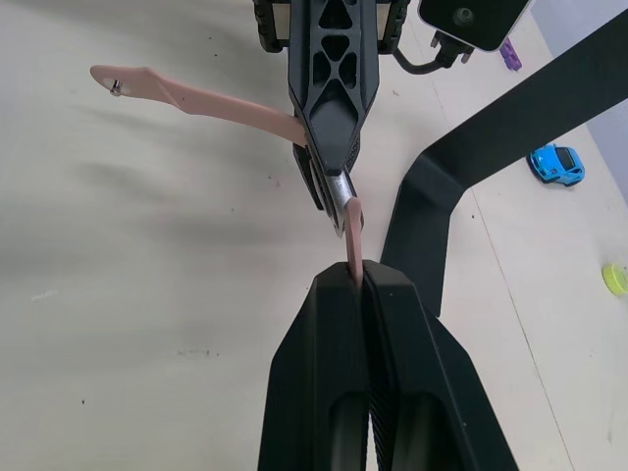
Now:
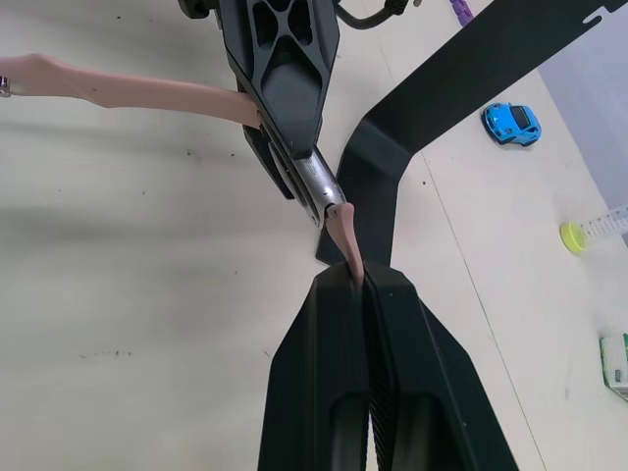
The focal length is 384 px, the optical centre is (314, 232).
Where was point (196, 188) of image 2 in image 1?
[276, 208]
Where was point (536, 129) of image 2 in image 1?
[580, 170]
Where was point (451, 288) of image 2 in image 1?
[497, 320]
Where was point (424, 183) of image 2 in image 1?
[473, 216]
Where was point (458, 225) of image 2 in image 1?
[504, 259]
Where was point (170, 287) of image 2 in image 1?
[253, 294]
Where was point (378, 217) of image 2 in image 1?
[431, 245]
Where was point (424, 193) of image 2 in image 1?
[472, 226]
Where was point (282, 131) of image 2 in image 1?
moved
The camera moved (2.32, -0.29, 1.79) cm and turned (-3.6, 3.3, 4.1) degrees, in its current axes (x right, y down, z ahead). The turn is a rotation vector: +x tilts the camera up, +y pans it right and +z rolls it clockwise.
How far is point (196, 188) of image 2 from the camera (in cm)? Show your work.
In image 1: (276, 208)
Lens distortion: small
With the camera's turn undone = (276, 208) rotated by (3.6, -3.3, -4.1) degrees = (251, 187)
Disparity in x = 251 - 196 = 55 px
Pixels from centre = 251 - 314 = -63 px
Depth = (focal length * move right - pixels from centre * move ahead) / disparity = (384 * 2.32 - (-63) * 1.79) / 55 = (890.88 - (-112.77)) / 55 = 1003.65 / 55 = 18.2 cm
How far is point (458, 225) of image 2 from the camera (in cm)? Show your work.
In image 1: (504, 259)
Lens distortion: small
With the camera's turn undone = (504, 259) rotated by (3.6, -3.3, -4.1) degrees = (478, 222)
Disparity in x = 478 - 458 = 20 px
Pixels from centre = 478 - 314 = 164 px
Depth = (focal length * move right - pixels from centre * move ahead) / disparity = (384 * 2.32 - 164 * 1.79) / 20 = (890.88 - 293.56) / 20 = 597.32 / 20 = 29.9 cm
